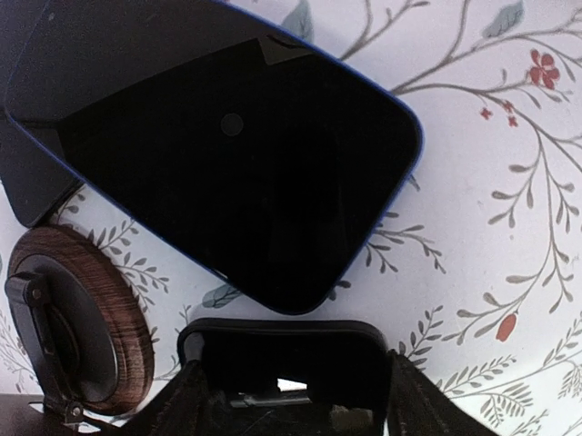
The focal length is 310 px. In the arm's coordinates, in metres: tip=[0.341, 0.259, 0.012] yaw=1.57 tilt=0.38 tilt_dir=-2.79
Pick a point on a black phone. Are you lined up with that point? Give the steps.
Black phone: at (245, 145)
Spot straight below the gripper: (296, 373)
Gap right in the image ≈ -0.011 m
Gap up in the image ≈ 0.072 m
Image right, in the arm's axes = (cos(yaw), sin(yaw)) = (cos(1.57), sin(1.57)) = (0.001, 1.000)
Image up, in the arm's axes = (-sin(yaw), cos(yaw)) = (-1.000, 0.001)
Move = gap right · image right + gap up · image up = -0.011 · (0.001, 1.000) + 0.072 · (-1.000, 0.001) = (-0.072, -0.011) m
New position = tip + move = (0.341, 0.259) + (-0.072, -0.011) = (0.269, 0.248) m
Distance to move = √((-0.072)² + (-0.011)²) = 0.073 m
Lined up (within 0.02 m)? 0.073 ≥ 0.02, so no
